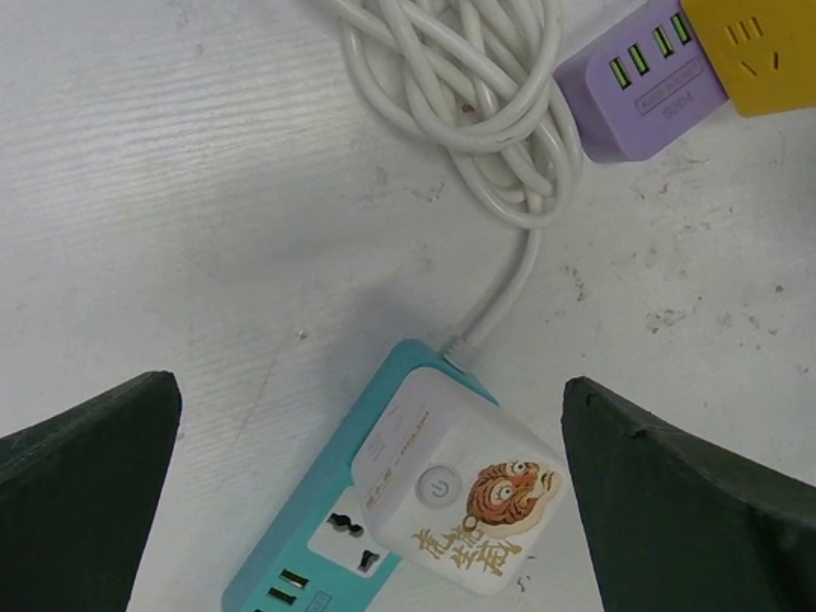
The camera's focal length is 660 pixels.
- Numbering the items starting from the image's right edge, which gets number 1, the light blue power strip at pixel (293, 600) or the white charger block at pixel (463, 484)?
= the white charger block
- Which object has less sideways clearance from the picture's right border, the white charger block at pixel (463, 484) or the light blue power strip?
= the white charger block
